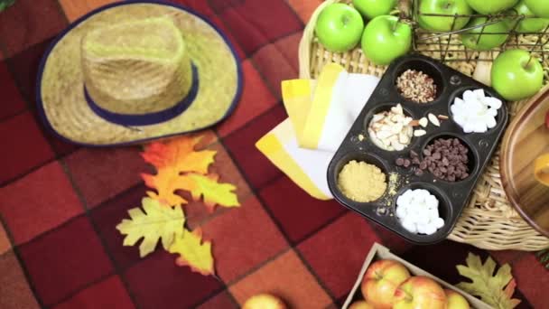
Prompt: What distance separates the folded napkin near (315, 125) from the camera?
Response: Around 134.5cm.

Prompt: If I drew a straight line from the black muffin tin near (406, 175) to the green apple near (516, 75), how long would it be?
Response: Approximately 21.2cm.

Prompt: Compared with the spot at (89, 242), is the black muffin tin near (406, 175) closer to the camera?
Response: Yes.

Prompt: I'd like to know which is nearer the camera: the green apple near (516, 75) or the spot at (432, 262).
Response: The green apple near (516, 75).

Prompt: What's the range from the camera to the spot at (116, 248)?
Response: The camera is 150.2cm from the spot at (116, 248).

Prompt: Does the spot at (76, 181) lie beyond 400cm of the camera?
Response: No.

